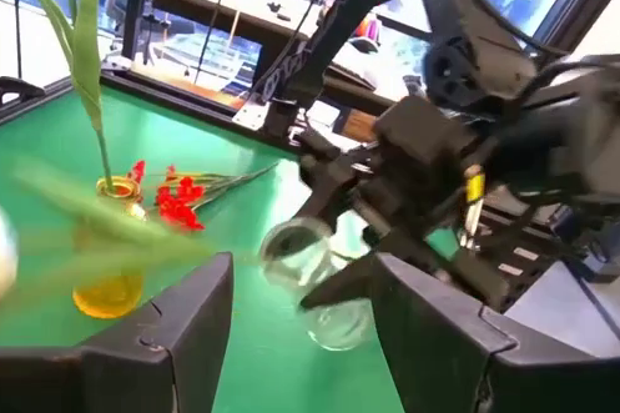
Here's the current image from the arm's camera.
Q: Distance, please: fingertips to the yellow vase.
A: 31.3 centimeters.
Q: What's the lateral misalignment of the green stem relative to the jaws?
A: Left 13.9 centimeters.
Q: depth from camera for the green stem
A: 31.2 centimeters.
